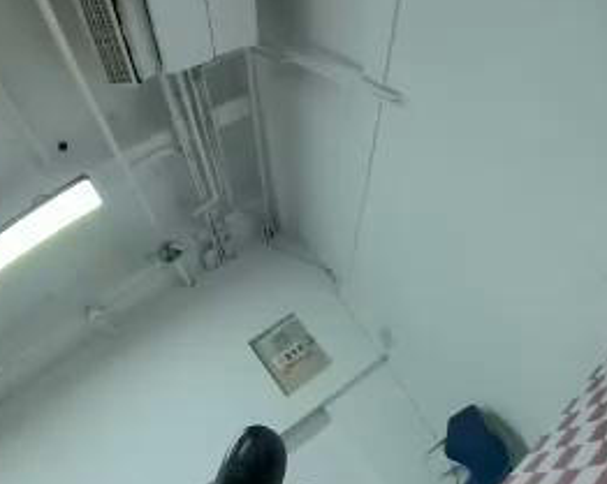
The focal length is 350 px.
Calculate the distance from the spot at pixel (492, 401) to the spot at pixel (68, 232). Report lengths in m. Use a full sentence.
As the crow flies, the spot at pixel (492, 401) to the spot at pixel (68, 232) is 3.05 m.
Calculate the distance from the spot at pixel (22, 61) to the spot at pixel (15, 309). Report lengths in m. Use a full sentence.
As the crow flies, the spot at pixel (22, 61) to the spot at pixel (15, 309) is 1.79 m.
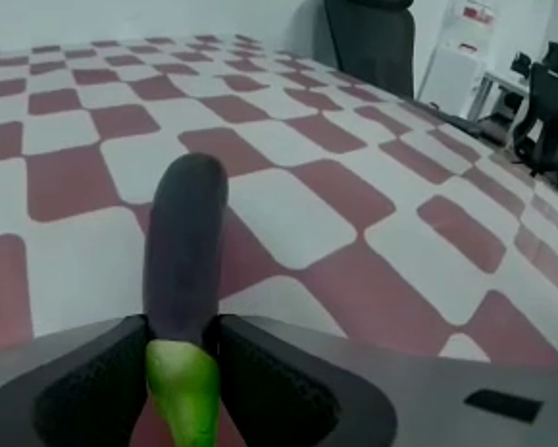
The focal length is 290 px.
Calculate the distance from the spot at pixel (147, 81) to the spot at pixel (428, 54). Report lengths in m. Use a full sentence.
As the crow flies, the spot at pixel (147, 81) to the spot at pixel (428, 54) is 1.84 m.
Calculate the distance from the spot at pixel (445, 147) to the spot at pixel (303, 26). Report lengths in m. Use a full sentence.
As the crow flies, the spot at pixel (445, 147) to the spot at pixel (303, 26) is 0.72 m.
